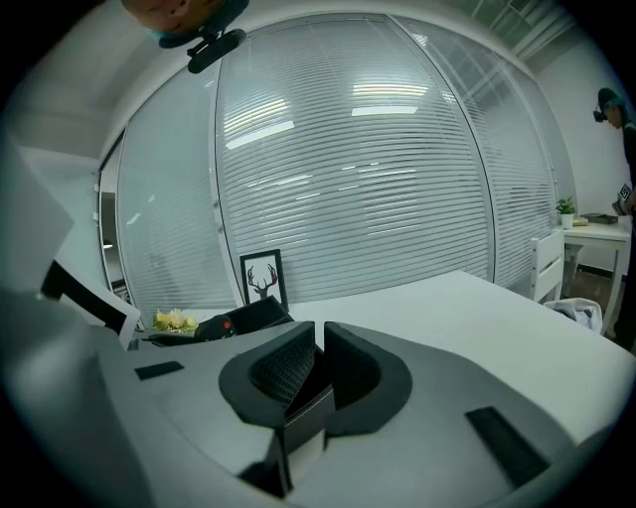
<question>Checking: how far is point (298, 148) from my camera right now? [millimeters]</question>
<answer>It's roughly 461 mm from the lens.</answer>
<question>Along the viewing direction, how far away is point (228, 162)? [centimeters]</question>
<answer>That's 48.2 cm.</answer>
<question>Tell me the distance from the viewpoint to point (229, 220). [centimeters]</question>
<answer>Somewhere near 50.9 cm.</answer>
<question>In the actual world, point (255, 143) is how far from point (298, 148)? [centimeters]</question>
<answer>It comes to 17.1 cm.</answer>
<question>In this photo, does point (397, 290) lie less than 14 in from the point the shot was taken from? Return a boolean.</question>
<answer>false</answer>
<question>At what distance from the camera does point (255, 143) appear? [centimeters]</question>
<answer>46.7 cm or so.</answer>
